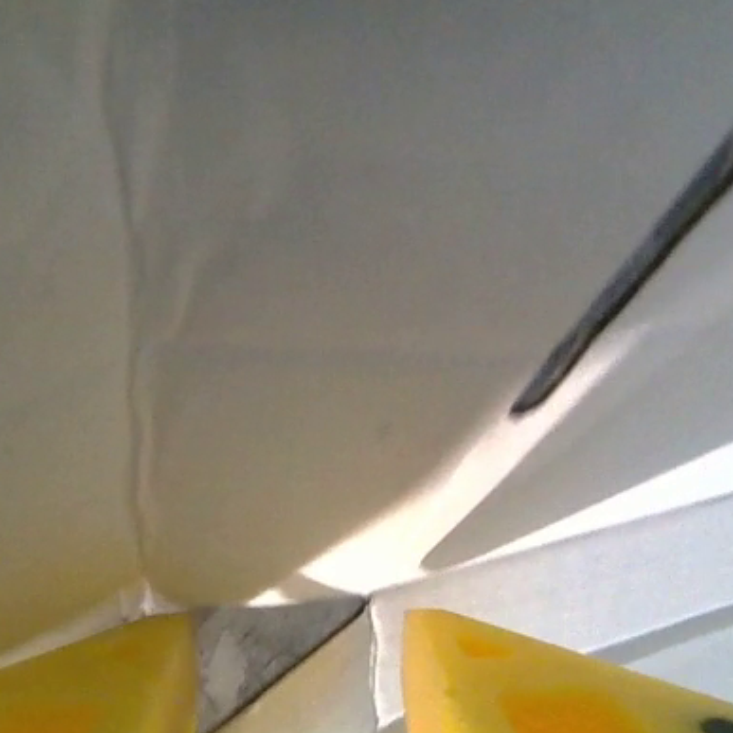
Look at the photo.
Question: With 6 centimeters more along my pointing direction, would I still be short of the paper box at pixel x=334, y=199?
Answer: nope

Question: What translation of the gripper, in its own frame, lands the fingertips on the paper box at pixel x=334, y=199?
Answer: 0.5 centimeters right, then 5.1 centimeters up, then 2.5 centimeters forward

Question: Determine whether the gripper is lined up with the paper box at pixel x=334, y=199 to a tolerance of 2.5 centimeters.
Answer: nope

